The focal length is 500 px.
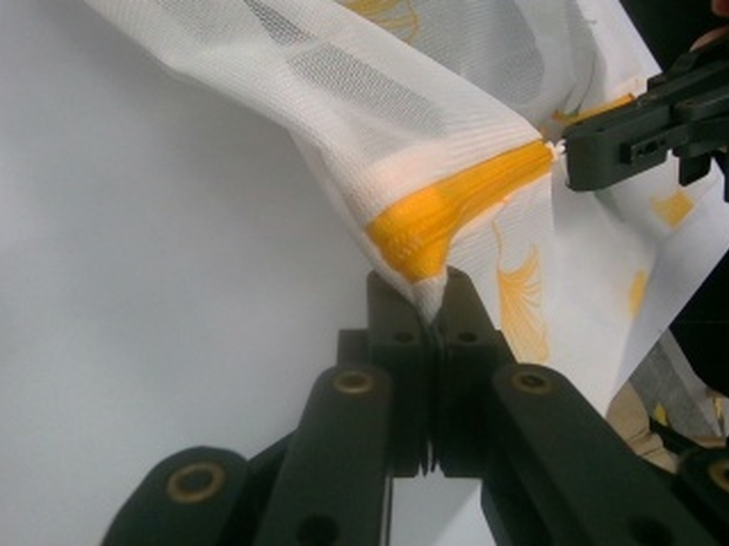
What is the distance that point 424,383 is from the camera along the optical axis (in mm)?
83

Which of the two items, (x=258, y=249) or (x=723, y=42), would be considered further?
(x=723, y=42)

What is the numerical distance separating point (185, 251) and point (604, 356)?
217mm

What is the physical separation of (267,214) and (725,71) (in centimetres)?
19.8

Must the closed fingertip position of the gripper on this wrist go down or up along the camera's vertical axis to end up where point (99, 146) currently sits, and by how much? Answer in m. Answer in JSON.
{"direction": "up", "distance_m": 0.047}

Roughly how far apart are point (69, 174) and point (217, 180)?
45mm

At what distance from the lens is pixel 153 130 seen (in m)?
0.164

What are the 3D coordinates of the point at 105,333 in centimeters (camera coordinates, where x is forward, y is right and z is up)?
(14.1, -7.4, -1.7)

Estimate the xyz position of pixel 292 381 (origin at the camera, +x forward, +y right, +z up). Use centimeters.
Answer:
(16.7, -2.4, -3.6)

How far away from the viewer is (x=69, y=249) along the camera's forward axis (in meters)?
0.142

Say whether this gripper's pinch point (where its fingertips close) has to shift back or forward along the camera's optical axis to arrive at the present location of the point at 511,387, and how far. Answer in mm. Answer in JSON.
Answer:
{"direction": "back", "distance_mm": 43}

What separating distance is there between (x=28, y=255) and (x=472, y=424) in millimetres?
127

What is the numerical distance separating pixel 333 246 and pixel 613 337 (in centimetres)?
17.5

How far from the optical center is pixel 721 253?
36.6cm

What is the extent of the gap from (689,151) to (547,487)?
18.4 cm

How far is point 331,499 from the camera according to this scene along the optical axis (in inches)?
2.04

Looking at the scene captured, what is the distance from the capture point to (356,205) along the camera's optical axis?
0.354 ft

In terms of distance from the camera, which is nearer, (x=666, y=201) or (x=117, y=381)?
(x=117, y=381)

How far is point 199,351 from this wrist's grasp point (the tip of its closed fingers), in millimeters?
75

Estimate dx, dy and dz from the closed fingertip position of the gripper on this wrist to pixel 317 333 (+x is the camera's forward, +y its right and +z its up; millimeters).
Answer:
(63, -27, -14)

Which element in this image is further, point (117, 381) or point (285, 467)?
point (117, 381)

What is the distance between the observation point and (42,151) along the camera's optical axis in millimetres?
144

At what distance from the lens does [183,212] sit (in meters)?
0.162

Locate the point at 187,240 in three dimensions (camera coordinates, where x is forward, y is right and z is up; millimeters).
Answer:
(160, -57, 11)

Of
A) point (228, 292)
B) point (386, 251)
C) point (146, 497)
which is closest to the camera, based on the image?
point (146, 497)

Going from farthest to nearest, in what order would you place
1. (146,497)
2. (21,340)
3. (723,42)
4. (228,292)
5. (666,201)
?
(666,201) > (723,42) > (228,292) > (21,340) > (146,497)

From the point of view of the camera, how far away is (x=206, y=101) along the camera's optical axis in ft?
0.583
